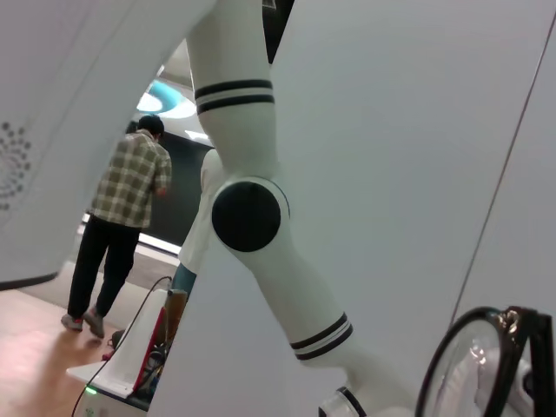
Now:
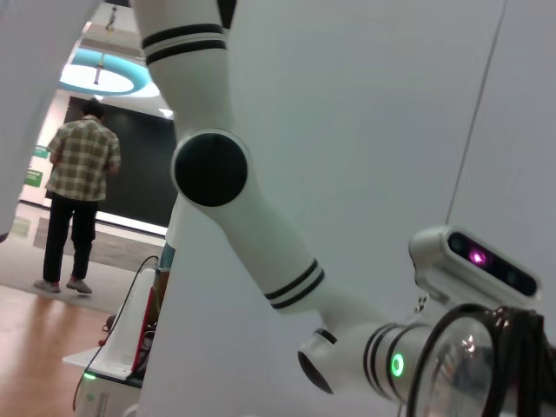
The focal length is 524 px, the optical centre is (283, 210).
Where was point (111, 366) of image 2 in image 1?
[113, 382]
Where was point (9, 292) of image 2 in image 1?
[18, 295]
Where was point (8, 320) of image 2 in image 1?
[15, 323]
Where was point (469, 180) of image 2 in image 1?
[492, 240]
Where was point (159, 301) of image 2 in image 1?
[169, 323]
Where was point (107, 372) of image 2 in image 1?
[108, 388]
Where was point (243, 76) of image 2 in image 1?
[280, 117]
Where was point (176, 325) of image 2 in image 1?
[189, 353]
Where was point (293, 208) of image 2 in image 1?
[315, 249]
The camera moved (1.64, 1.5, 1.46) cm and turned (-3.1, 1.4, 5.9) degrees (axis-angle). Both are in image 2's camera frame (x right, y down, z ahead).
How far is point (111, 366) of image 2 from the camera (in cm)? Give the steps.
Match in image 1: (113, 382)
Lens distortion: small
With the camera's turn undone = (113, 382) rotated by (3.1, -1.4, -5.9) degrees = (119, 369)
Parallax in x = 119 - 111 = 8 px, too small to triangulate
Depth ≈ 137.8 cm
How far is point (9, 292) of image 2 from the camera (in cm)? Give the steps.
Match in image 1: (18, 295)
Lens distortion: small
With the camera's turn undone = (18, 295) rotated by (3.1, -1.4, -5.9) degrees = (13, 295)
Parallax in x = 13 - 9 = 4 px, too small to triangulate
Depth ≈ 287.9 cm
